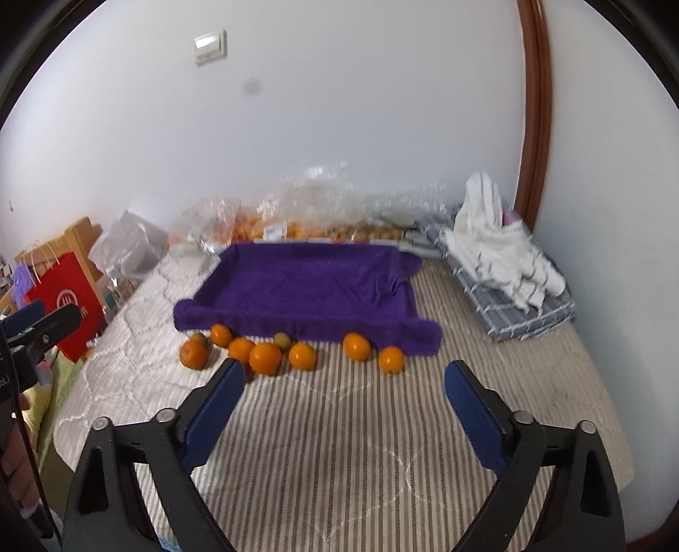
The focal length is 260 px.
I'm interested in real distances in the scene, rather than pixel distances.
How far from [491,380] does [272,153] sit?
2.065 ft

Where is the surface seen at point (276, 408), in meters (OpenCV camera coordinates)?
(-0.079, 0.138, 0.272)

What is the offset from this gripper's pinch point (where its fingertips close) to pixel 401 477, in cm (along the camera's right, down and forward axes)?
(5.5, 14.9, 7.6)

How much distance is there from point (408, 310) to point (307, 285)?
0.183 m

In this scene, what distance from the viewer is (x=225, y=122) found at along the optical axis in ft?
1.621

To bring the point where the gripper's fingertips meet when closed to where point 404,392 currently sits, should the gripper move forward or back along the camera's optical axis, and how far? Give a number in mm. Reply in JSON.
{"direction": "forward", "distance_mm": 158}

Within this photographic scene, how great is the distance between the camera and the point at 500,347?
326 mm

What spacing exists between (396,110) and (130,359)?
2.361 ft

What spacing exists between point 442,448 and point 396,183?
0.556 metres

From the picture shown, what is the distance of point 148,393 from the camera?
0.882 ft

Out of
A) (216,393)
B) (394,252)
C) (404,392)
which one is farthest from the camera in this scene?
(394,252)

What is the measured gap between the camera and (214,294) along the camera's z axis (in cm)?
41.8

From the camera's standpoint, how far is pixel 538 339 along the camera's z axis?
0.329 meters

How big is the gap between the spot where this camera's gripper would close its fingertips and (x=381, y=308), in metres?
0.269

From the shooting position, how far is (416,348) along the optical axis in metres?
0.328

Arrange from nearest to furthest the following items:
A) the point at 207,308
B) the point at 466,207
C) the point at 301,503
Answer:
1. the point at 301,503
2. the point at 207,308
3. the point at 466,207

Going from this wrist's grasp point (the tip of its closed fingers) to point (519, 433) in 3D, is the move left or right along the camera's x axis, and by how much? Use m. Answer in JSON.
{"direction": "right", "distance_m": 0.052}

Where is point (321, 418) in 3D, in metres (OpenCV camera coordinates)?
(-0.026, 0.143, 0.263)

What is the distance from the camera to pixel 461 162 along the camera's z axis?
0.543m

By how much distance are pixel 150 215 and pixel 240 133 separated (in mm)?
410

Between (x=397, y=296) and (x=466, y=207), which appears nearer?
(x=397, y=296)

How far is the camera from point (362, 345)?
0.317 m

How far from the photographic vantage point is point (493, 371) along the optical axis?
298 millimetres

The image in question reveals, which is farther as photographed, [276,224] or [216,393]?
[276,224]

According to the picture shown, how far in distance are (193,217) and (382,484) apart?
64.6 centimetres

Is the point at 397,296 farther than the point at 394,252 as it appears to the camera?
No

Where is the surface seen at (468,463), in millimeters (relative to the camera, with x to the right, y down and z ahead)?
(130, 182, 206)
